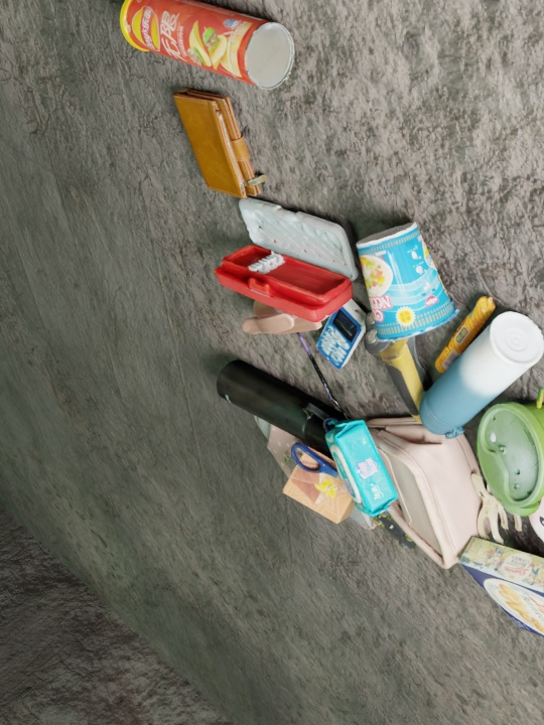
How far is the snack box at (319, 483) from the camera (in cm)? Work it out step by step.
Edges: (292, 470), (354, 506)
Real size across the view: about 10.6 cm
Apparent size = sqrt((354 - 292)^2 + (506 - 470)^2) = 72 px
Focal length: about 920 px
Depth = focal length * real size / apparent size = 920 * 10.6 / 72 = 135.4 cm
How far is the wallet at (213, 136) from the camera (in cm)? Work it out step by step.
Edges: (192, 89), (241, 198)
Real size across the view: about 14.9 cm
Apparent size = sqrt((241 - 192)^2 + (198 - 89)^2) = 120 px
Depth = focal length * real size / apparent size = 920 * 14.9 / 120 = 114.2 cm
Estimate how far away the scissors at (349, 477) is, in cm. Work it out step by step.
Edges: (282, 490), (397, 490)
Real size across the view: about 16.1 cm
Apparent size = 397 - 282 = 115 px
Depth = focal length * real size / apparent size = 920 * 16.1 / 115 = 128.8 cm
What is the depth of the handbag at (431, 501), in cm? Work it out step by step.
Edges: (409, 415), (447, 568)
Real size across the view: about 21.6 cm
Apparent size = sqrt((447 - 409)^2 + (568 - 415)^2) = 158 px
Depth = focal length * real size / apparent size = 920 * 21.6 / 158 = 125.8 cm
